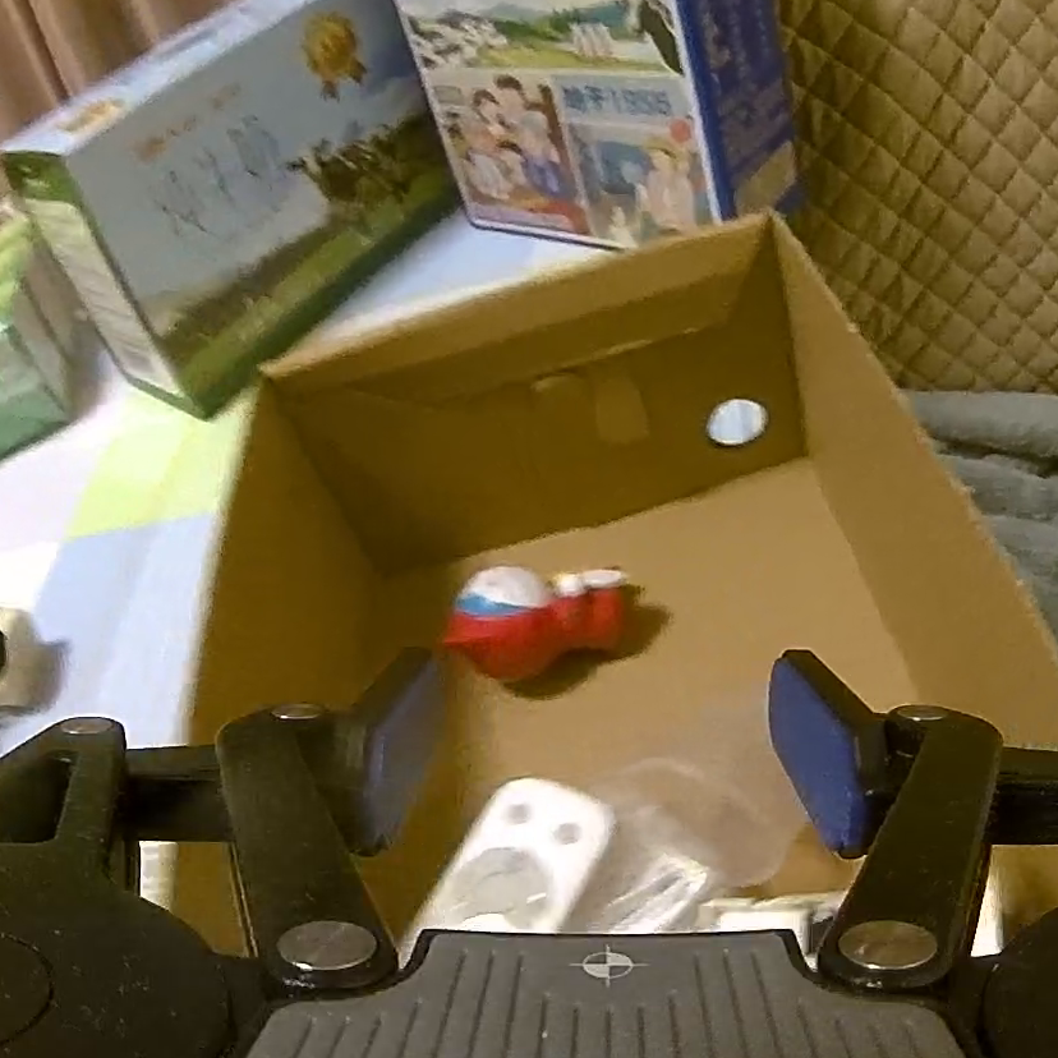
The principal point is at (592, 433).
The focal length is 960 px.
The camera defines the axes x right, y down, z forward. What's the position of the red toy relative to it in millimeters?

-34, 66, 353

